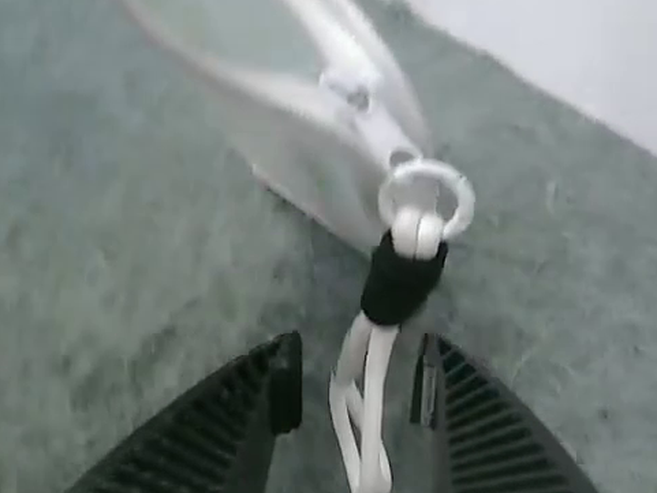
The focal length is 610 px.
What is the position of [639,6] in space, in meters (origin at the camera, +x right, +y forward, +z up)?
(0.198, 0.382, 0.153)

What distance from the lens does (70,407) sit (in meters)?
0.250

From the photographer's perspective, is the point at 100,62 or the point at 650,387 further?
the point at 100,62

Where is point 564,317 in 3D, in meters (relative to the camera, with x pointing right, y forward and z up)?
(0.118, 0.306, -0.035)

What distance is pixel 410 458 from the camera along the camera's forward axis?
9.83 inches

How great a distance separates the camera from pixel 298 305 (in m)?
0.291

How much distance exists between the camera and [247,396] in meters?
0.109

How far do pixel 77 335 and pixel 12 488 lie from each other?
64 mm

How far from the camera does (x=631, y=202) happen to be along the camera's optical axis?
14.69 inches

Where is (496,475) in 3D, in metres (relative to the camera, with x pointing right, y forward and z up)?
(0.024, 0.087, -0.032)

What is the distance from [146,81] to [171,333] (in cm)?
19.6

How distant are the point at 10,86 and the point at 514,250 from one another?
314mm

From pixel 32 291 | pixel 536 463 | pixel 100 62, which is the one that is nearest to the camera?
pixel 536 463

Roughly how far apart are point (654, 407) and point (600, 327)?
0.144 ft

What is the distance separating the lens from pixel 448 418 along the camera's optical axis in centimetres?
10.1

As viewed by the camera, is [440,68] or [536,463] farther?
[440,68]

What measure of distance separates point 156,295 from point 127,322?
1.8 cm

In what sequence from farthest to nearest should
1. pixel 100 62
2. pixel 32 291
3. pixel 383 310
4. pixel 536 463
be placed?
pixel 100 62
pixel 32 291
pixel 383 310
pixel 536 463

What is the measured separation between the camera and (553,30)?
0.433m

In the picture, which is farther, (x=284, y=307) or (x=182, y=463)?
(x=284, y=307)

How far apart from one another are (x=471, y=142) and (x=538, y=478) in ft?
1.086

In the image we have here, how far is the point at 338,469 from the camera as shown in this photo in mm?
244

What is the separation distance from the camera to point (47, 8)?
0.438 metres
